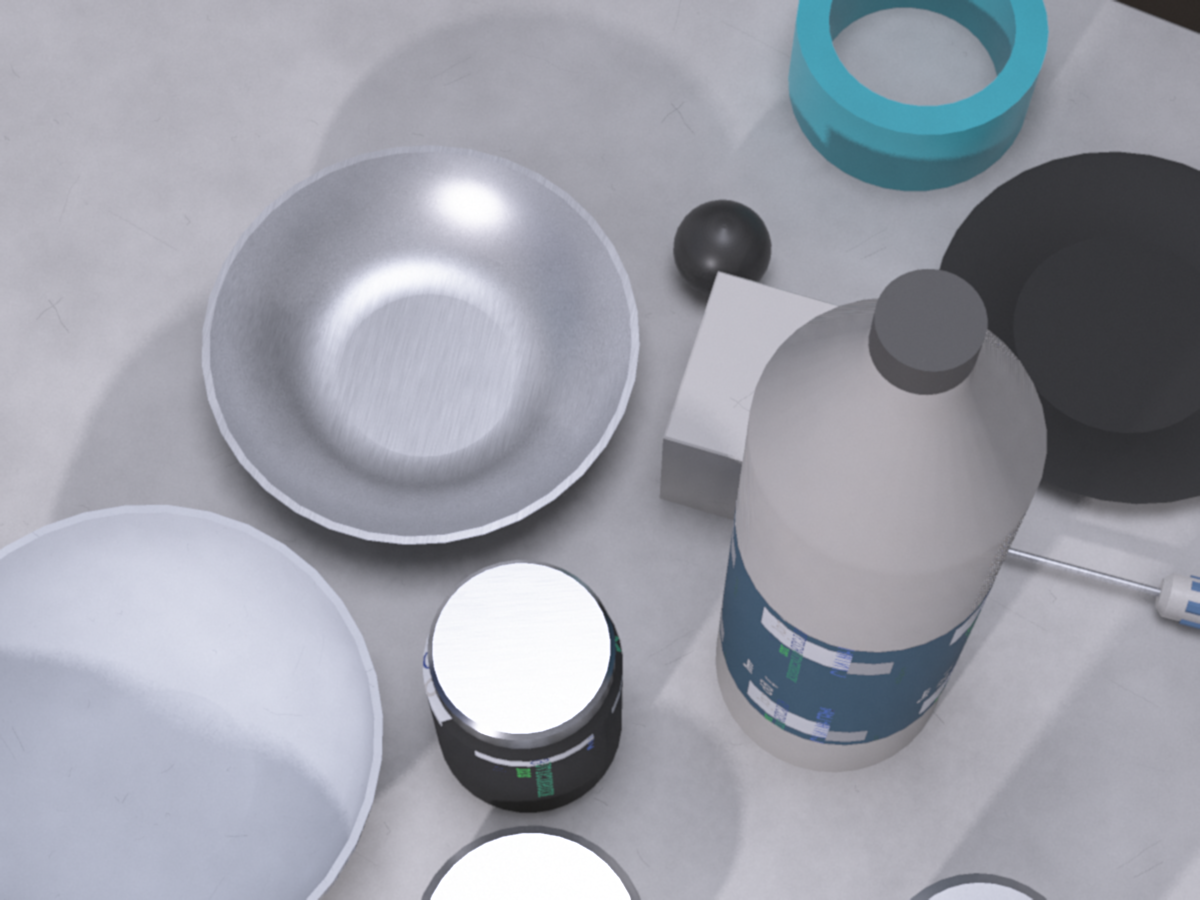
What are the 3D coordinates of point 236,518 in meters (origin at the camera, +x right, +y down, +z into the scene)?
(-0.143, 0.027, 0.947)

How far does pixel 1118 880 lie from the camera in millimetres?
893

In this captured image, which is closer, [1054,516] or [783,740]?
[783,740]

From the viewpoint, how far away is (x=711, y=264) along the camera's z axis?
0.951 metres

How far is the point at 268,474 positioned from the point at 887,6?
1.114 ft

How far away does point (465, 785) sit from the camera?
0.895m

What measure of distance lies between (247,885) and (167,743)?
0.214 ft

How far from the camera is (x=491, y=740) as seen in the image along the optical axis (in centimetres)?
81.7

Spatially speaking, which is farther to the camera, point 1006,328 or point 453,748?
point 1006,328

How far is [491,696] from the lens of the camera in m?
0.814

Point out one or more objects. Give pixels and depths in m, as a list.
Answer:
- jar [525,685]: 0.816 m

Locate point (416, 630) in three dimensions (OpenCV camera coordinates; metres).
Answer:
(-0.071, 0.070, 0.930)

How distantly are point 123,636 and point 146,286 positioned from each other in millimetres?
154

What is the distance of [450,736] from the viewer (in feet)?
2.741

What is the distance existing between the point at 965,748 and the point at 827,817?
0.196ft

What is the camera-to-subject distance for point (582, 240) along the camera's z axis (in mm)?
957

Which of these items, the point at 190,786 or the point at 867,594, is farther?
the point at 190,786

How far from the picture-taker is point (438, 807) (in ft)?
2.965
